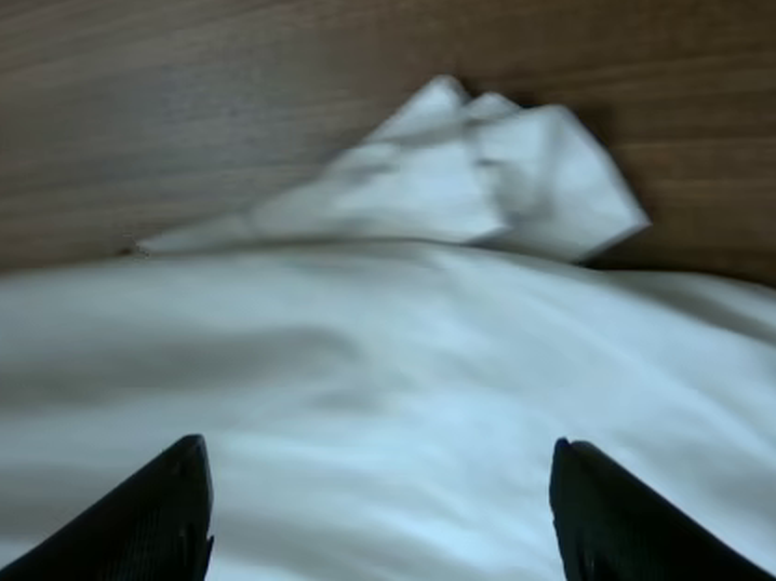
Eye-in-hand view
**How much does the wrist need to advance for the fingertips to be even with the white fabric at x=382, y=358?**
14.6 cm

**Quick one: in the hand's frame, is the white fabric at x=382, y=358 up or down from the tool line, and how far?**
down: 8.3 cm

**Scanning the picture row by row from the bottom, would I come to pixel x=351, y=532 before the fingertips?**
yes

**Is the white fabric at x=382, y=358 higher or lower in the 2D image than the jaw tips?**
higher

